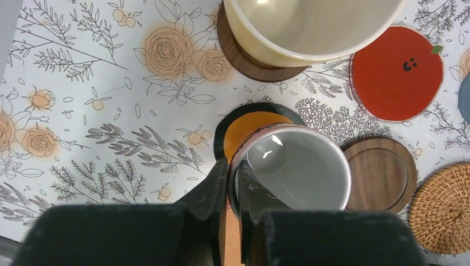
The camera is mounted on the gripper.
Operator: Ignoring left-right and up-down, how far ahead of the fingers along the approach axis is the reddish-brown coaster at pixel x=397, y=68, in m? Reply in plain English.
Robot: I'd say 0.098 meters.
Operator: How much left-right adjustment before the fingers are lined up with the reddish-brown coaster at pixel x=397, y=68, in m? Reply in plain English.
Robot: 0.145 meters to the right or so.
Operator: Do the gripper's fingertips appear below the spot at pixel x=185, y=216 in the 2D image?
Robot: No.
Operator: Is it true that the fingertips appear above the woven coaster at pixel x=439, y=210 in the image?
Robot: Yes.
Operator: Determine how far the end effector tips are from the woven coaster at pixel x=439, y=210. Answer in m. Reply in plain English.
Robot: The gap is 0.231 meters.
